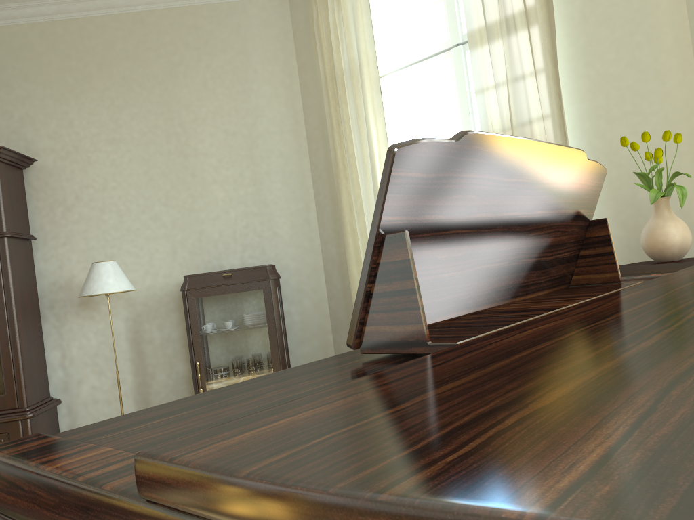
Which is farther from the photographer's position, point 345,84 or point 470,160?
point 345,84

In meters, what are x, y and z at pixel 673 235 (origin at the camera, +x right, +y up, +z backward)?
(1.45, 0.11, -2.68)

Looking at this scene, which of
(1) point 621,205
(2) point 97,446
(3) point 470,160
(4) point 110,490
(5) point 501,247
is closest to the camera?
(4) point 110,490

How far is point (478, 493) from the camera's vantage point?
21 centimetres

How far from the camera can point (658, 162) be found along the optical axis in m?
2.79

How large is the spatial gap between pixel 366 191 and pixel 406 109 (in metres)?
0.82

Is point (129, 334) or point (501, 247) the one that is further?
point (129, 334)

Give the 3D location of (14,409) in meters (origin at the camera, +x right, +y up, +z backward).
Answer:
(-2.26, -1.02, -4.09)

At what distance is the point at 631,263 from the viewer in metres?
3.18

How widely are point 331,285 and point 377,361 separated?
393cm

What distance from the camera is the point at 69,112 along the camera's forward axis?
15.3ft

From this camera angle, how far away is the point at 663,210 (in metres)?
2.74

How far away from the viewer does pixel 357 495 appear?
23 centimetres

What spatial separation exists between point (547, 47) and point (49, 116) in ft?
12.0

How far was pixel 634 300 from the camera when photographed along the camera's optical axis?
758 mm

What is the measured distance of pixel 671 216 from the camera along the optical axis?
107 inches

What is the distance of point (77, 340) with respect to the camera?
15.1 feet

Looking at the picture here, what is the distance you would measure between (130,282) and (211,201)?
90cm

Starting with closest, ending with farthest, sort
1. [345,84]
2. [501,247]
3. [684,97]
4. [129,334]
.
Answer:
[501,247] < [684,97] < [345,84] < [129,334]

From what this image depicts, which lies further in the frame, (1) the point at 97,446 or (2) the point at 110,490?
(1) the point at 97,446

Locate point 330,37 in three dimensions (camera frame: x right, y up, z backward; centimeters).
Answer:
(-12, 159, -429)

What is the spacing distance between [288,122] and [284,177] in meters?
0.43

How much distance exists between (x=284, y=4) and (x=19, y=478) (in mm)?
4832
